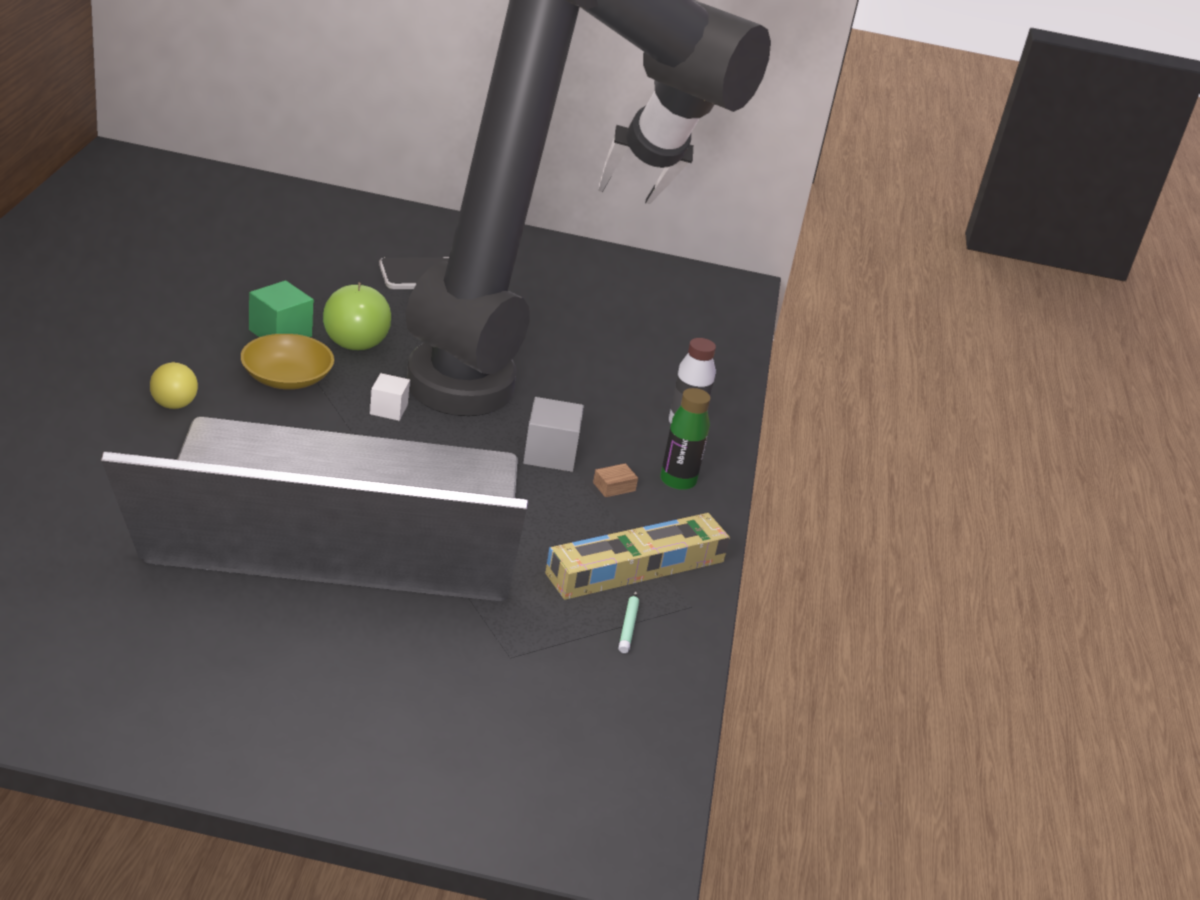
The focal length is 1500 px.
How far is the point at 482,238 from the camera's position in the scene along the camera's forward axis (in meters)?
1.640

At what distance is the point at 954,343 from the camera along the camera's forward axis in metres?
3.881

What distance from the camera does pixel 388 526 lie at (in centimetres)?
132.4

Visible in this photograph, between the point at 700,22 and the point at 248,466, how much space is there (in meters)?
0.672

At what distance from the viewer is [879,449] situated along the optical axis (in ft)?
11.197

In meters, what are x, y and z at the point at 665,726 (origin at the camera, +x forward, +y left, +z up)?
(1.363, -0.060, -0.252)

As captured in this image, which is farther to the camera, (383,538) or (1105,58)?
(1105,58)

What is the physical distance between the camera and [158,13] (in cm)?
206.3

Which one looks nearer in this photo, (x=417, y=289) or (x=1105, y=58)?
(x=417, y=289)

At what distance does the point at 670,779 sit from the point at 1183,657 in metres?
1.975

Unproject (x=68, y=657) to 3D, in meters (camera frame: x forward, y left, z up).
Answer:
(1.325, 0.471, -0.184)

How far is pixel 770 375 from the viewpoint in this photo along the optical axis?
11.851ft

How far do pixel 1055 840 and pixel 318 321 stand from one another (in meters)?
1.523

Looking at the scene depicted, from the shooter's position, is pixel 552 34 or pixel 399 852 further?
pixel 552 34

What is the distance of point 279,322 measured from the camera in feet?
5.787

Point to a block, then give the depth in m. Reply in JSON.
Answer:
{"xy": [615, 480], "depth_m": 1.635}

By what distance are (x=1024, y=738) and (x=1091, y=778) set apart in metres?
0.131

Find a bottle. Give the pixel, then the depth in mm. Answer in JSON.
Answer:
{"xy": [686, 441], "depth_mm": 1633}

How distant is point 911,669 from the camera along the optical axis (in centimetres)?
280.5
